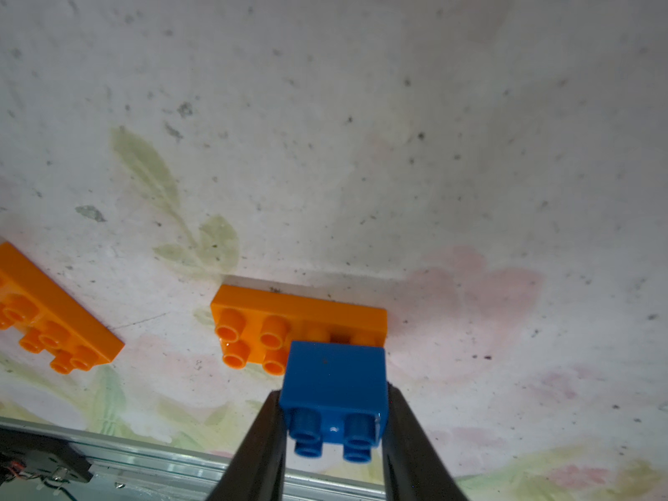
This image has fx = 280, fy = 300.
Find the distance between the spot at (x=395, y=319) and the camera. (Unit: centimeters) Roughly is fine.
11 centimeters.
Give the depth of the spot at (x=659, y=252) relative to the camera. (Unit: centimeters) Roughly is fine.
8 centimeters.
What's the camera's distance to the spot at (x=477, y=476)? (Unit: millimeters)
176 millimeters.
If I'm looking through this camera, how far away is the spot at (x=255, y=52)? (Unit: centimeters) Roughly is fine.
6 centimeters.
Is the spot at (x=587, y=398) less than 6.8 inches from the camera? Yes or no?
Yes.
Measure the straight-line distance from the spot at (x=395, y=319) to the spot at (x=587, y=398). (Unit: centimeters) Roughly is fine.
9 centimeters.
